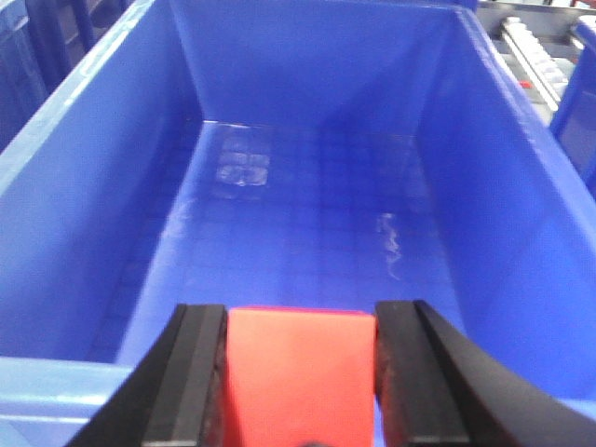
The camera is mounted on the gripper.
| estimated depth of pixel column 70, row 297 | 12.7in. |
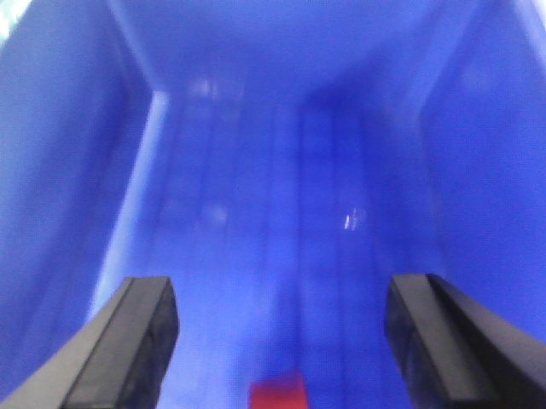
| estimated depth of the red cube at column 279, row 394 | 10.9in. |
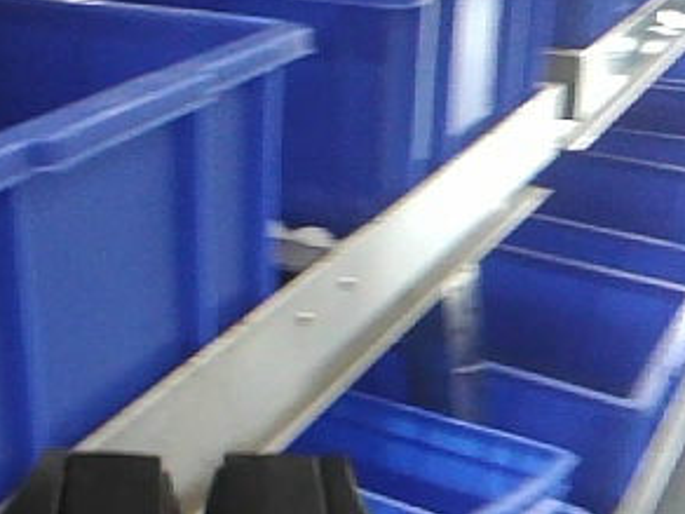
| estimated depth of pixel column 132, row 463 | 4.6in. |
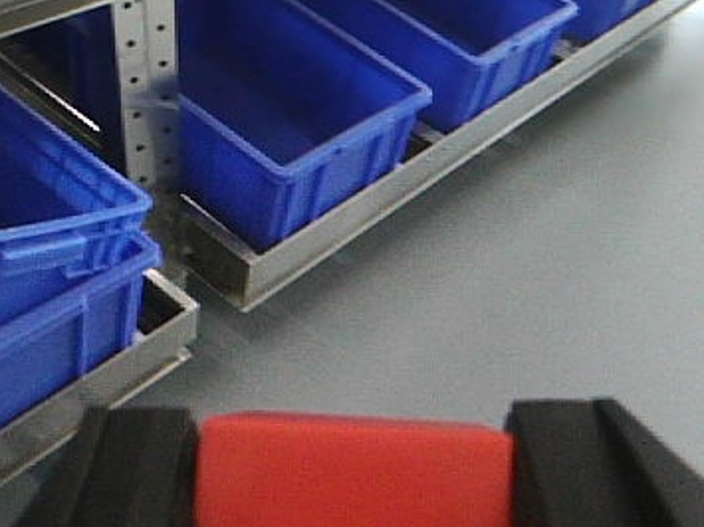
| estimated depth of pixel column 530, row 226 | 73.1in. |
